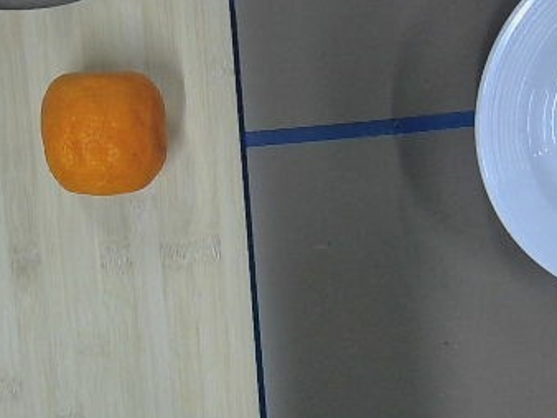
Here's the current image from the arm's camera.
The breadth of the orange @ column 102, row 122 is about 2.6 inches.
Along the camera's viewing axis, the orange @ column 102, row 122 is 15.9 inches out.
